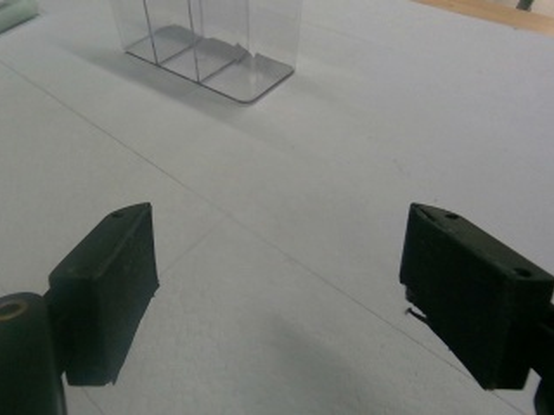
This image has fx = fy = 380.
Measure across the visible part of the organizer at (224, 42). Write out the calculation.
Actual span ≈ 12.9 cm
Edges: (127, 51), (296, 51)
Span in the image = 296 − 127 = 169 px
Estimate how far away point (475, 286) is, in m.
0.073
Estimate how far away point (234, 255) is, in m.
0.171
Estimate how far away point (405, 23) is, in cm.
31.6
